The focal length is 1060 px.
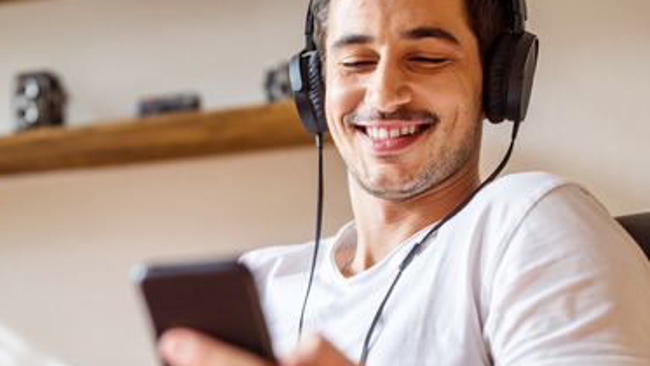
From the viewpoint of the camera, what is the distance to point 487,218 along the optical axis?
104 centimetres

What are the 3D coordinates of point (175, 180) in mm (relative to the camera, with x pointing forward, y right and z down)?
(2446, -346, -7)

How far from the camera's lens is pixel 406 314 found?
3.38 ft

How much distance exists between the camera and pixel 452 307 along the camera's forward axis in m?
1.00

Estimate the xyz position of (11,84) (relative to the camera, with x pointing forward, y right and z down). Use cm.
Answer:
(256, -77, -24)

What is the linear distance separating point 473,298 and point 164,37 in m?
1.66

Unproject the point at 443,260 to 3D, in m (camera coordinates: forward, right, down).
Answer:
(1.05, 0.11, 0.08)

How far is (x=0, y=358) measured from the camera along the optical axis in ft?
7.98

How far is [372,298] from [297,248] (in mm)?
252

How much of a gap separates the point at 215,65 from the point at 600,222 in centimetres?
161

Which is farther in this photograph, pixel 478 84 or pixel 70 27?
pixel 70 27

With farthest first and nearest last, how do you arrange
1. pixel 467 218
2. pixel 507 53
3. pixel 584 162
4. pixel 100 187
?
pixel 100 187
pixel 584 162
pixel 507 53
pixel 467 218

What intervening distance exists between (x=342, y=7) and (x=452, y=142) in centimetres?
21

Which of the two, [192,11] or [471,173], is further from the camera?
[192,11]

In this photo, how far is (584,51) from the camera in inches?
84.0

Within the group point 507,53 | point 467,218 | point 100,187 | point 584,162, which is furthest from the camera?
point 100,187

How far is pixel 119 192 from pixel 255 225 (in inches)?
13.4

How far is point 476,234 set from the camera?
1032mm

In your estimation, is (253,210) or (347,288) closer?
(347,288)

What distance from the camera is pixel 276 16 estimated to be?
2456 mm

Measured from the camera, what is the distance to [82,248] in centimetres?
246

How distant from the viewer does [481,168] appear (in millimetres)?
2079

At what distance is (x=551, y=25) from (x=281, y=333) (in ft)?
3.82
